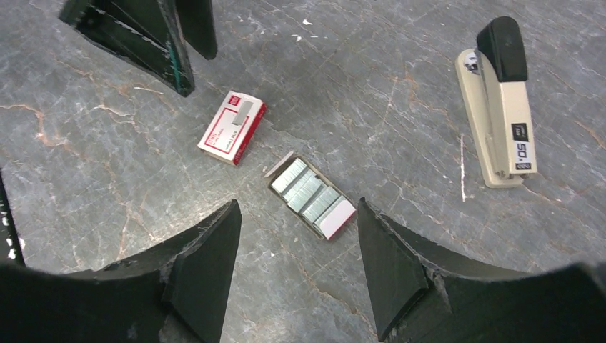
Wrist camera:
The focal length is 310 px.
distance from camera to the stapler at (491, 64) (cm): 27.6
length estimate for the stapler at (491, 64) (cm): 14.7
